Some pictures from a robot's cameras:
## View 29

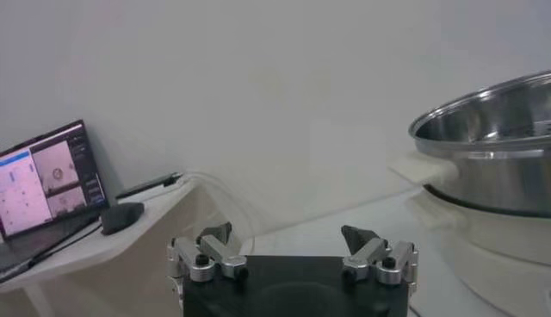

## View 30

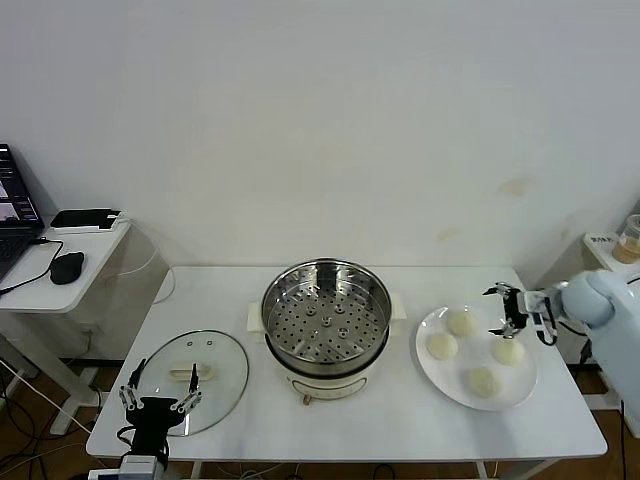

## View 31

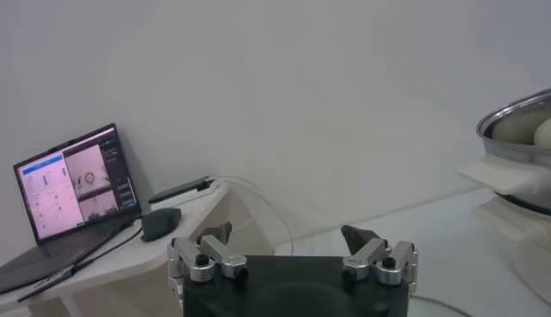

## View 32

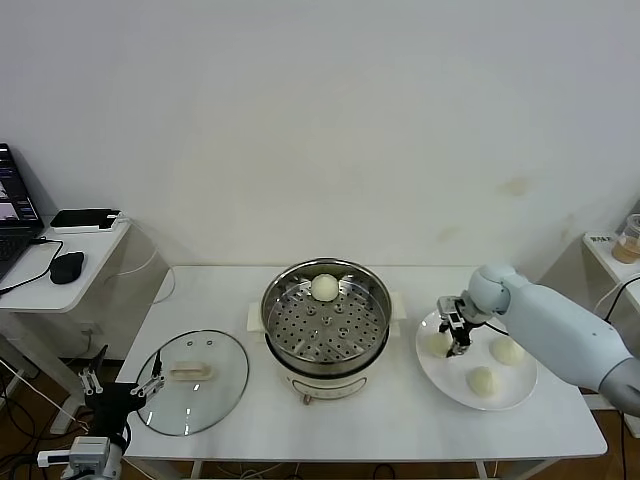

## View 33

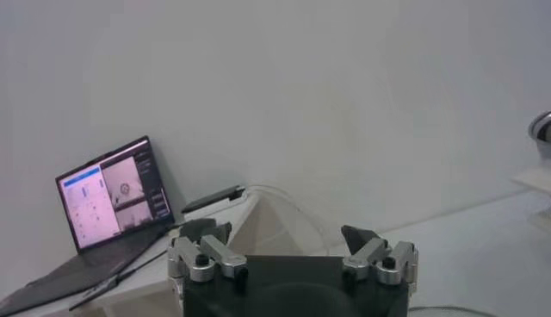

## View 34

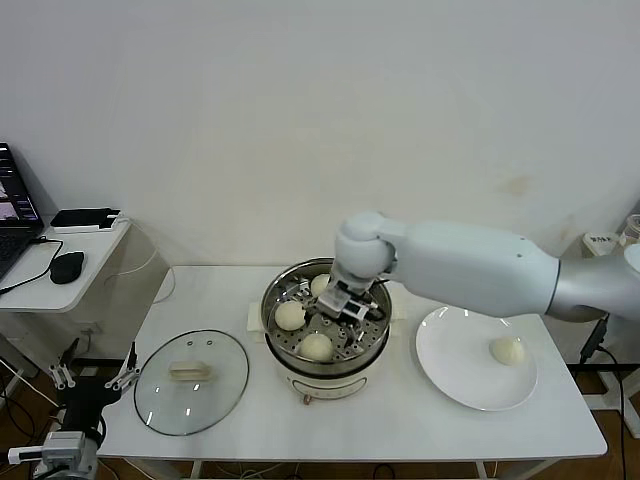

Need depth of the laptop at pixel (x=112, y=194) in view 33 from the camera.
Roughly 32.8 inches
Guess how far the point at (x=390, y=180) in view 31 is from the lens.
Roughly 26.8 inches
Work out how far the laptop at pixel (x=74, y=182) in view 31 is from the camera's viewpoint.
Roughly 31.5 inches
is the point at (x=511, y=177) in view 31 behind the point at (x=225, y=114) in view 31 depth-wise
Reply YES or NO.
NO
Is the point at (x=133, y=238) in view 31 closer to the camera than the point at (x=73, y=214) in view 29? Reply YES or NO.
YES
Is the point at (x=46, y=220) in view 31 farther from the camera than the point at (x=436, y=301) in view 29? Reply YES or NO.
YES
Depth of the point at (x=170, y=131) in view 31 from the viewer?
Roughly 29.8 inches
